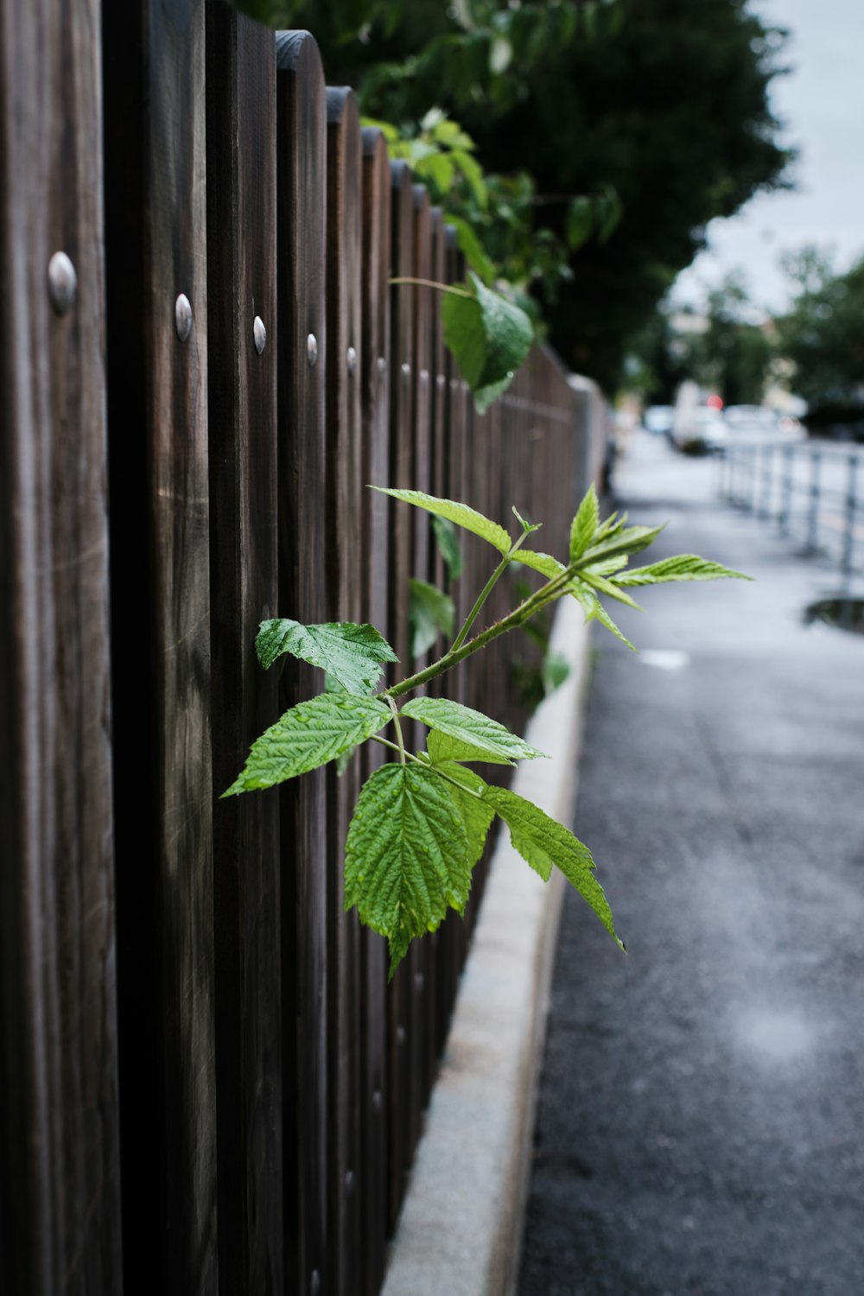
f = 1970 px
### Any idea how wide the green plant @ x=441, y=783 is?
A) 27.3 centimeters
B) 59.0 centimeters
A) 27.3 centimeters

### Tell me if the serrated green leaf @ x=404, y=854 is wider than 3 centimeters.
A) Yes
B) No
A) Yes

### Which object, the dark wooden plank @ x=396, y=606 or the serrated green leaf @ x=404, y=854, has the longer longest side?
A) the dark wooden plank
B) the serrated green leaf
A) the dark wooden plank

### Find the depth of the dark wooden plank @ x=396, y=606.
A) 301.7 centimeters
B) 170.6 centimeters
B) 170.6 centimeters

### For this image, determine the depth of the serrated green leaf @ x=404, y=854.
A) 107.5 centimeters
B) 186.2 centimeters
A) 107.5 centimeters

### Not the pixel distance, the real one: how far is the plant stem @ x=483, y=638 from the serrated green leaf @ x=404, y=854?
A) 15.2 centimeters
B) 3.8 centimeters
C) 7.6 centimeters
A) 15.2 centimeters

